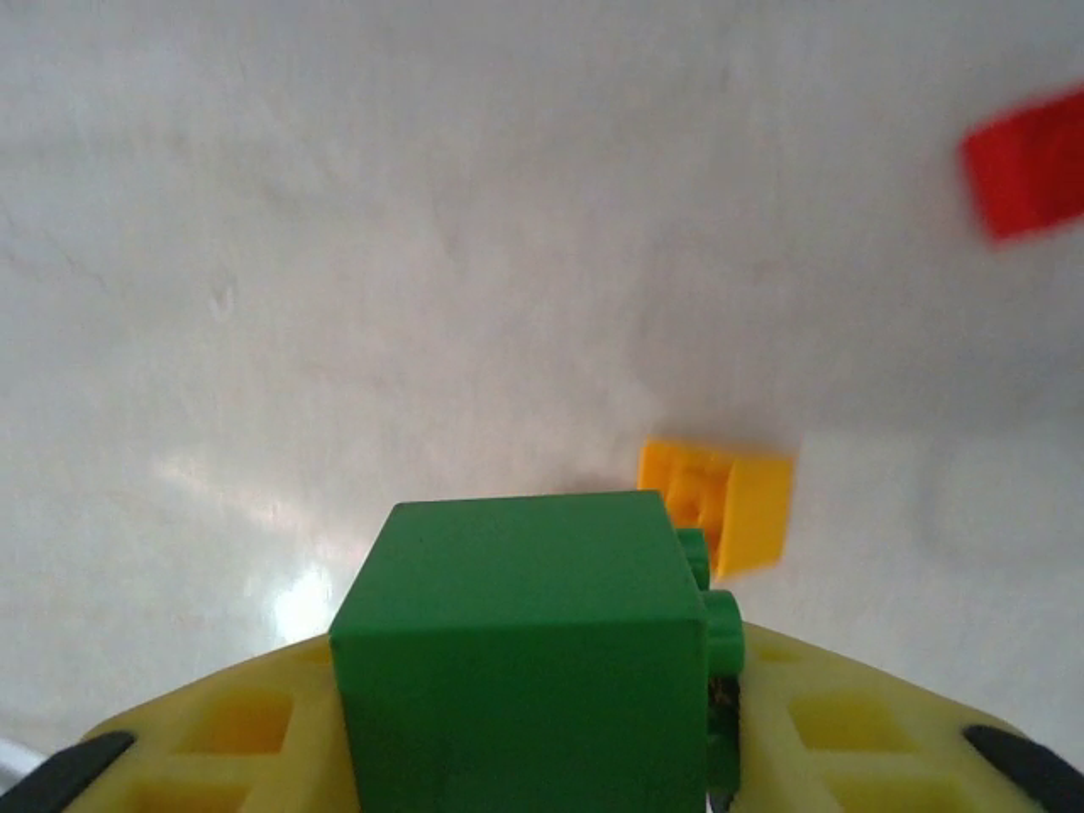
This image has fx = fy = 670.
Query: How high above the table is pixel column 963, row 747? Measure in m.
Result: Its height is 0.139 m.
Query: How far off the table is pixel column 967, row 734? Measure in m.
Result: It's 0.139 m up.
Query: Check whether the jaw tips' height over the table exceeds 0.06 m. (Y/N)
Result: Y
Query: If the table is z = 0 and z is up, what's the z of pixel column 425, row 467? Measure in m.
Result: Its height is 0.000 m.
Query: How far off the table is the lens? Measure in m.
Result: The camera is at 0.198 m.
